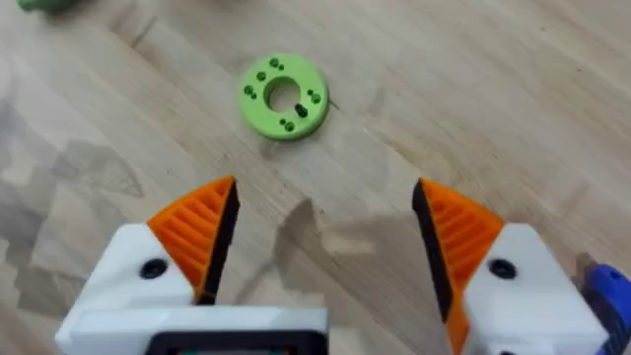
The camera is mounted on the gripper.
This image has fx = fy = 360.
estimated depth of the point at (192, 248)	16.3cm.
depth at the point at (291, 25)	39.0cm.
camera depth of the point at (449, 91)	36.6cm.
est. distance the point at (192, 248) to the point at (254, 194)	20.4cm.
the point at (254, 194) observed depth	36.6cm.
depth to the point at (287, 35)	38.9cm.
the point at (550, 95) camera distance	35.8cm.
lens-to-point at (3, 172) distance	39.0cm.
